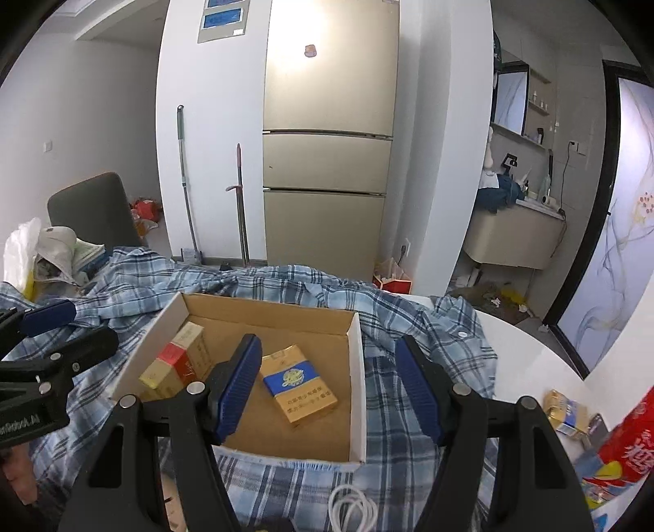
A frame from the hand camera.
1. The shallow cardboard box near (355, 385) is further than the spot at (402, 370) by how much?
13.0 centimeters
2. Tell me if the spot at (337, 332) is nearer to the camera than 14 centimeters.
nope
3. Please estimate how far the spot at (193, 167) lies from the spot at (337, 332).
160.2 centimeters
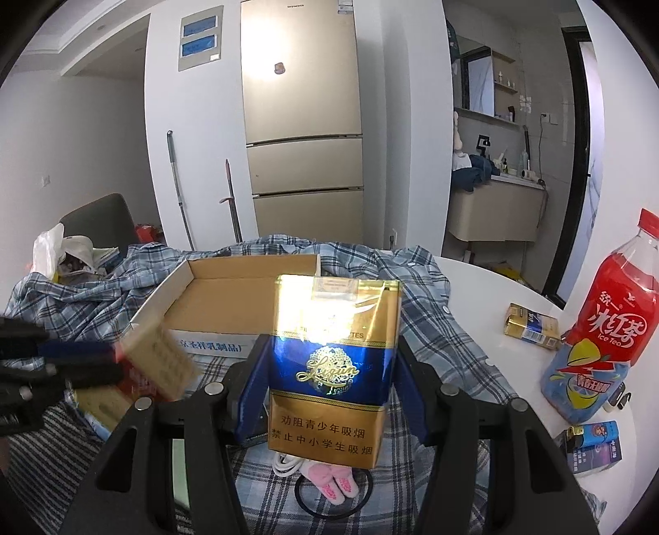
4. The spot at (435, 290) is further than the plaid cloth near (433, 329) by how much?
8.6 centimeters
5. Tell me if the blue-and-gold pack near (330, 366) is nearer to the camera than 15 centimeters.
yep
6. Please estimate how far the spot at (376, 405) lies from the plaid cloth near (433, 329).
18.5 centimeters
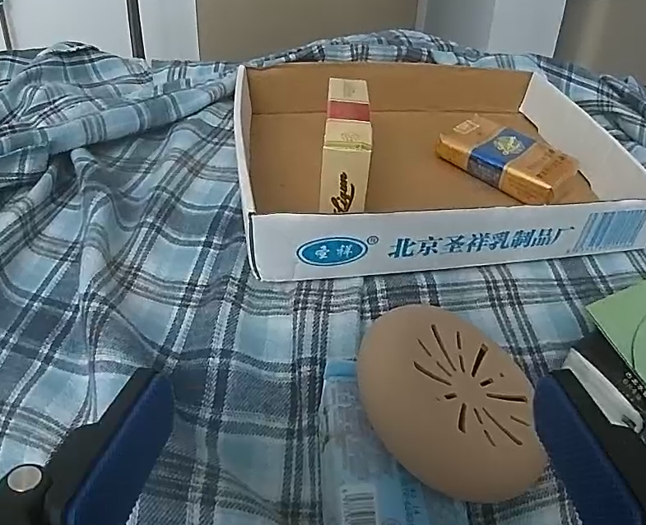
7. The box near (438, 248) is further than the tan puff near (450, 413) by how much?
8.4 centimeters
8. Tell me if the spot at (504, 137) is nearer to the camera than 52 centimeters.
yep
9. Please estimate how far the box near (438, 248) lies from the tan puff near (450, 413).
10.1 centimeters
